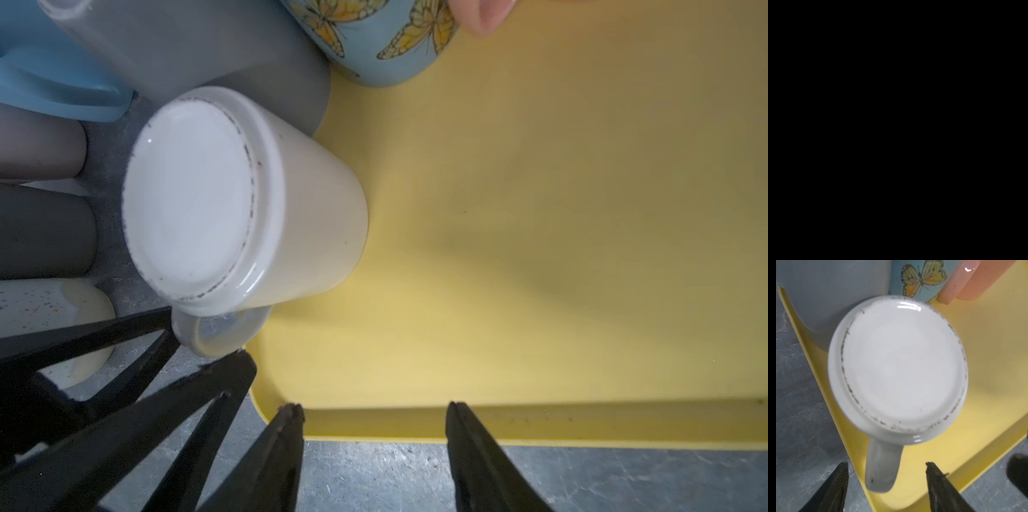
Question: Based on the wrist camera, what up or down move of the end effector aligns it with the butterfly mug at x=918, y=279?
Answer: up: 4.4 inches

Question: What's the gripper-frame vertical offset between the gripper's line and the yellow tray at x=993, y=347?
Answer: up: 1.9 inches

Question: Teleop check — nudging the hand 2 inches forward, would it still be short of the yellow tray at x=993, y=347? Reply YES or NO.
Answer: YES

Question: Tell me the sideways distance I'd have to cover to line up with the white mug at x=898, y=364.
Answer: right: 0.3 inches

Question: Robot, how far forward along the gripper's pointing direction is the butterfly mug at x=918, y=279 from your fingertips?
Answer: 3.3 inches

